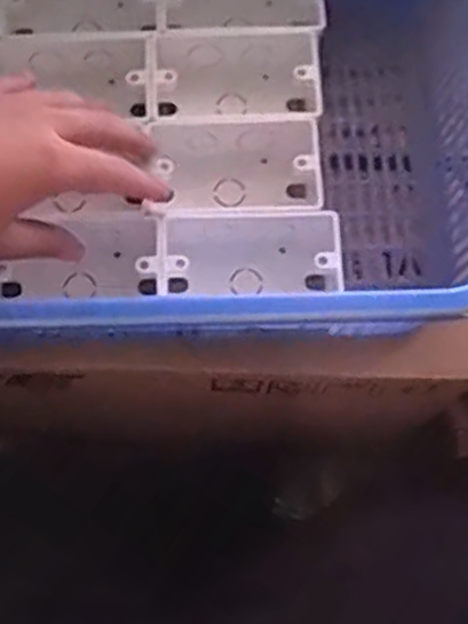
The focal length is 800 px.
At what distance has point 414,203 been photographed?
54.9 cm

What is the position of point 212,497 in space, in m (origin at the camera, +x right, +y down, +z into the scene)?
(-0.015, 0.131, 0.559)

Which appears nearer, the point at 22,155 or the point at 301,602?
the point at 22,155

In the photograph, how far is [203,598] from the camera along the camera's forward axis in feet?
1.77

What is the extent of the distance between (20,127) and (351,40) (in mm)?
280

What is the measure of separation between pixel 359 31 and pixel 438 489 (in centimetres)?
32.2

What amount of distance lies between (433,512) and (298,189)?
23.1 cm

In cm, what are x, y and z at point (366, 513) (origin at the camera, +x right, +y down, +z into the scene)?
(8.9, 13.6, 54.2)

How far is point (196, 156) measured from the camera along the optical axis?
0.53 m

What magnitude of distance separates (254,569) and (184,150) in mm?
287

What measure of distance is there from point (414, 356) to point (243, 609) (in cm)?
20.5

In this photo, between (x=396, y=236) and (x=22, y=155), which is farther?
(x=396, y=236)

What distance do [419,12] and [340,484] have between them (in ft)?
1.08

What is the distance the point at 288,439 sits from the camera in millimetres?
563

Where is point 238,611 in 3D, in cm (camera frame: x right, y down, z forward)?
(0.3, 20.3, 53.4)

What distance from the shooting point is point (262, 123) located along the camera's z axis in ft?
1.72

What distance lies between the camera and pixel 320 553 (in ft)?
1.78

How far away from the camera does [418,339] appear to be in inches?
20.21

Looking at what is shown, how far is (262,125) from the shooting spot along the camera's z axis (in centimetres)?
52.6

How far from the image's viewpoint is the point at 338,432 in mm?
559

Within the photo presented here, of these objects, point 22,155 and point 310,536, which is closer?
point 22,155
